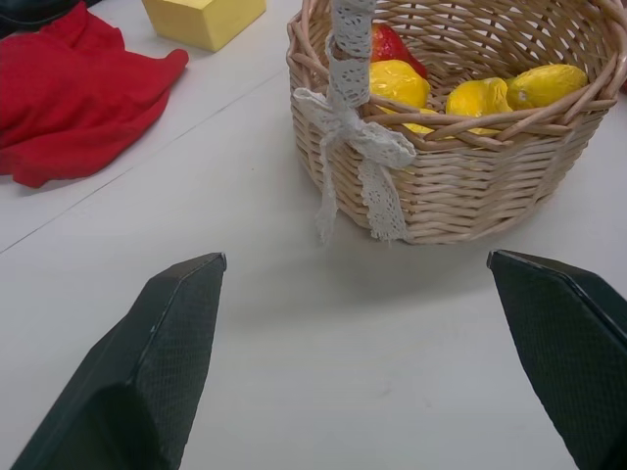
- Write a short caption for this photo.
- A gripper reaches over a white table toward a lace-trimmed wicker basket holding yellow and red items.
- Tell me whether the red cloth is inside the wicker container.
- No, the red cloth is lying on the white surface outside it.
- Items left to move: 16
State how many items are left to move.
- There are 16 items left to move.
- please estimate depth for the basket at (469, 186)
Use cm.
- Approximately 20.1 centimetres.
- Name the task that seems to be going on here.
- Possibly picking or placing basket items
